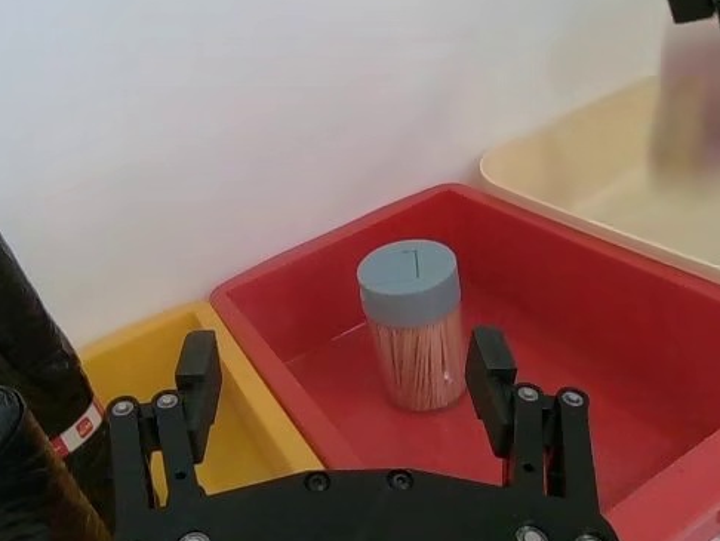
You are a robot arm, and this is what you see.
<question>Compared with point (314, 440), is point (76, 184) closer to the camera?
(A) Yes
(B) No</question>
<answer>B</answer>
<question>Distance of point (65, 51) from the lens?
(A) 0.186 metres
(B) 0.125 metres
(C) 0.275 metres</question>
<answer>C</answer>
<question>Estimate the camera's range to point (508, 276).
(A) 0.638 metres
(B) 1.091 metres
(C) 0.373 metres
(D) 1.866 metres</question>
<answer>C</answer>
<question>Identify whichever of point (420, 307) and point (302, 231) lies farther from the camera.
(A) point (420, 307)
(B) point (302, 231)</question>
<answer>B</answer>
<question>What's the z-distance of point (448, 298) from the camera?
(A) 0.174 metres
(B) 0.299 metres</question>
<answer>B</answer>
